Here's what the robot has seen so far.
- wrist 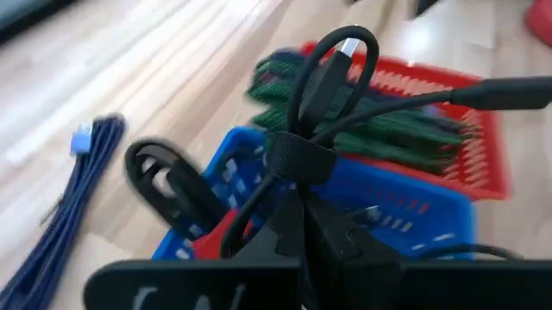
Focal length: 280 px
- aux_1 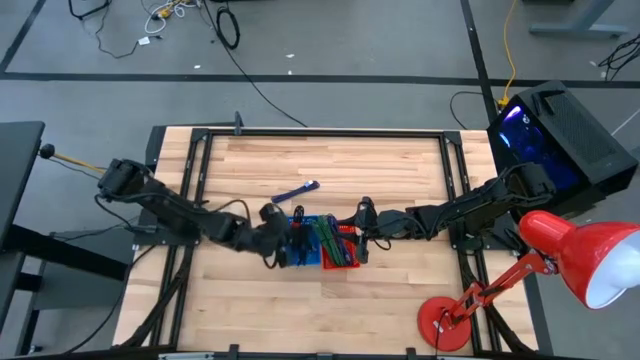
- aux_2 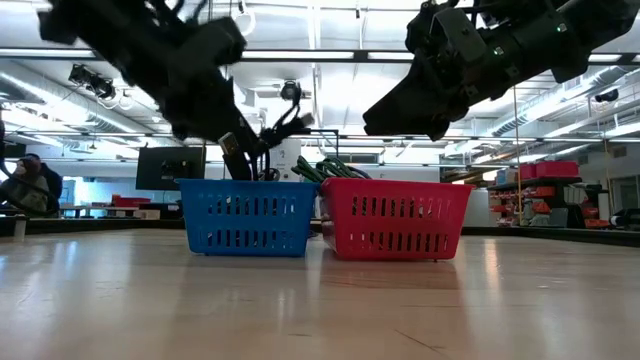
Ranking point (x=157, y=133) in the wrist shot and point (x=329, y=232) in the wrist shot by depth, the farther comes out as point (x=157, y=133) in the wrist shot.
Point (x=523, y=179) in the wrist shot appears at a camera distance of 24 centimeters.
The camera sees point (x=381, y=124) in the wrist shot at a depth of 19 centimeters.
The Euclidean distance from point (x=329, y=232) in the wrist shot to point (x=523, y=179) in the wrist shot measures 26 centimeters.
